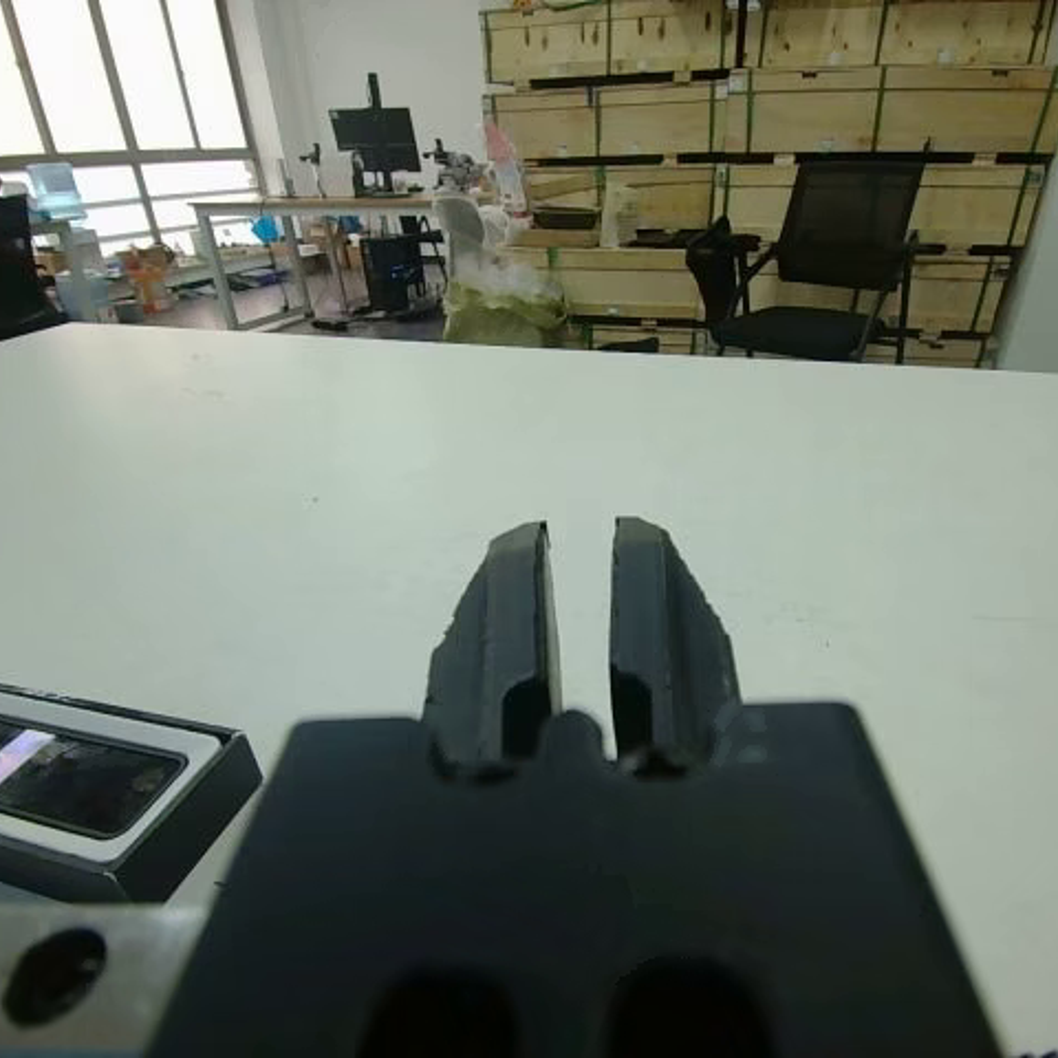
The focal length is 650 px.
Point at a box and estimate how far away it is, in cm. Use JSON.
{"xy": [142, 860], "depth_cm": 16.5}
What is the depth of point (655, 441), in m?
0.44
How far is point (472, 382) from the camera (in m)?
0.57
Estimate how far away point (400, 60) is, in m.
3.73
